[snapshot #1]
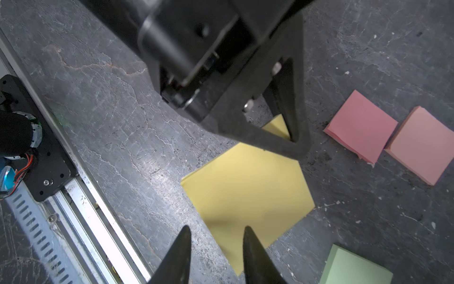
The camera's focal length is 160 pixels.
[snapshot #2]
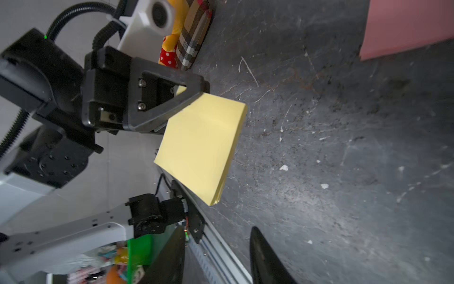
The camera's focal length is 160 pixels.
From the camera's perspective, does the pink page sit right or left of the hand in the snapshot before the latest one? Right.
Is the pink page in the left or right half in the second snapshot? Right.
